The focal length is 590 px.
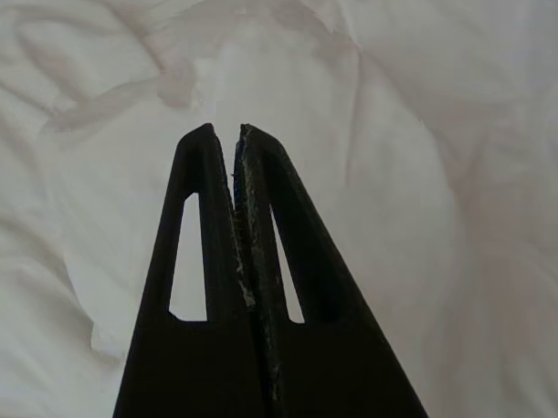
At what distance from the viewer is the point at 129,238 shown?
1.321 ft

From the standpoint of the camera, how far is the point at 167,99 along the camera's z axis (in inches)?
16.95

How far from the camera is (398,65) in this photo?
570 millimetres

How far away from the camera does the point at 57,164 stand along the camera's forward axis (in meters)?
0.43

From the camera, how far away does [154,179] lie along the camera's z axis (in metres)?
0.41

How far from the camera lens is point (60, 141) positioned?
0.44 m
